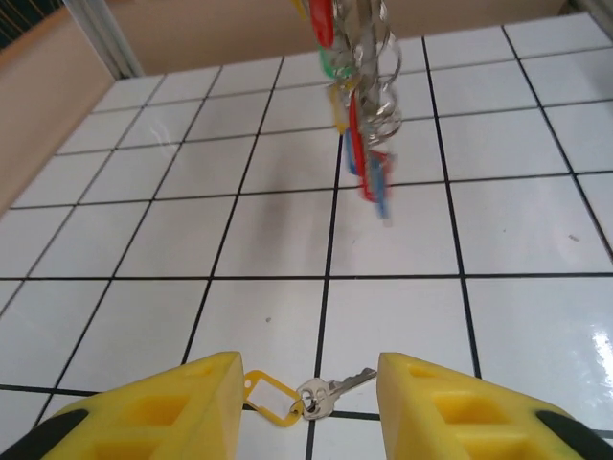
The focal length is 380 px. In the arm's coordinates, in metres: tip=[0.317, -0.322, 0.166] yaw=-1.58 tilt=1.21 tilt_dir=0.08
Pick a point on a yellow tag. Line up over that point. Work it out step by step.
Yellow tag: at (290, 419)
Spot straight below the gripper: below the image
Offset right in the image ~ -0.046 m
Offset up in the image ~ 0.034 m
Image right, in the arm's axes = (cos(yaw), sin(yaw)) = (cos(-1.58), sin(-1.58)) = (-0.009, -1.000)
Image up, in the arm's axes = (-sin(yaw), cos(yaw)) = (1.000, -0.009)
Move = offset right * image right + offset up * image up = -0.046 * (-0.009, -1.000) + 0.034 * (1.000, -0.009) = (0.034, 0.046) m
New position = tip + move = (0.317, -0.322) + (0.034, 0.046) = (0.351, -0.276) m
Length of the move = sqrt(0.034**2 + 0.046**2) = 0.057 m
Lined up already (within 0.02 m)? 0.057 >= 0.02, so no
